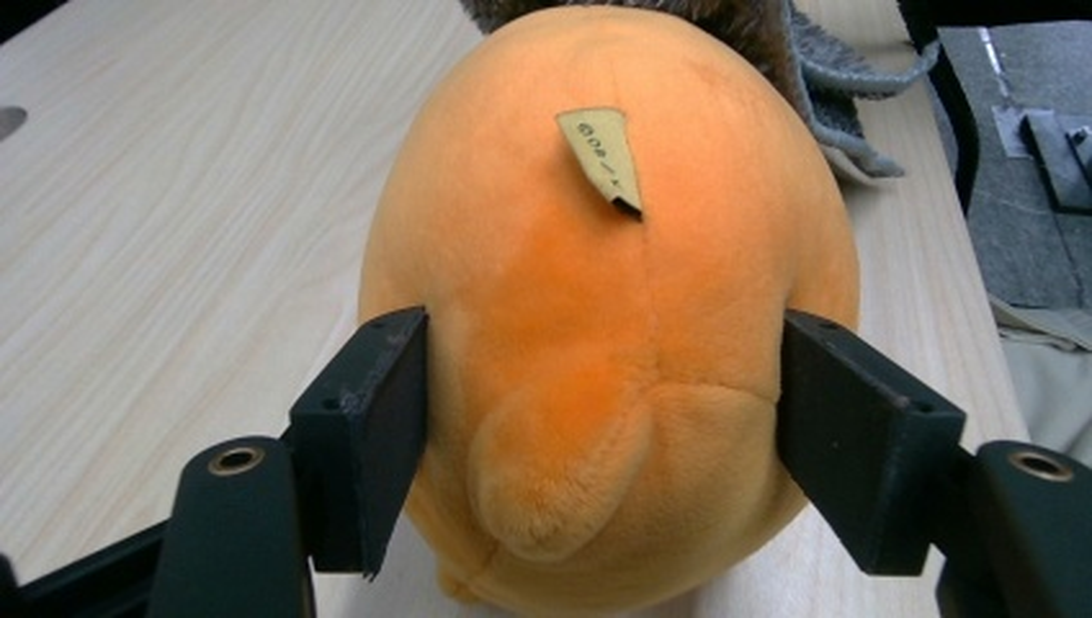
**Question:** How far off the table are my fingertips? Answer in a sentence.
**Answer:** The tips are 68 mm up.

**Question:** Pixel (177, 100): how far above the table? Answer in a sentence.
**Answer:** It's 0 mm up.

